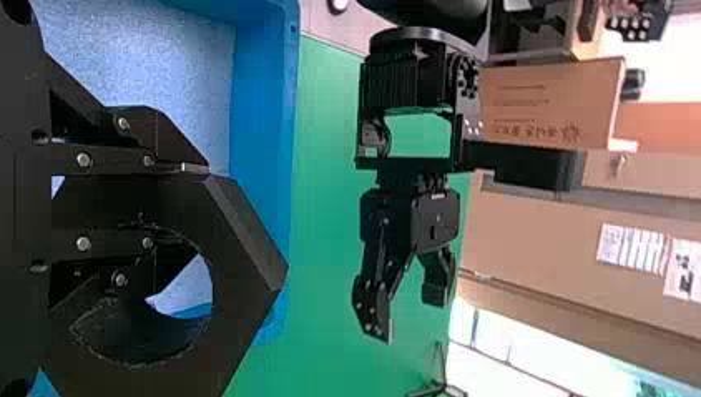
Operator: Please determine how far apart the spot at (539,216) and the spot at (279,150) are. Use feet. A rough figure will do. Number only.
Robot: 7
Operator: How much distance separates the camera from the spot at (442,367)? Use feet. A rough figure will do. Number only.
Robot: 3
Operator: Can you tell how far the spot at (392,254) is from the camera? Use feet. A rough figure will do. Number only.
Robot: 1
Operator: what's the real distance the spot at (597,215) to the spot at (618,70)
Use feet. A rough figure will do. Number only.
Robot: 3
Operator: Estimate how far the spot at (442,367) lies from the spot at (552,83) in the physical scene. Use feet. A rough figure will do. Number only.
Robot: 6
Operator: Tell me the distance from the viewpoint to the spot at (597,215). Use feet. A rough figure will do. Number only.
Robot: 6
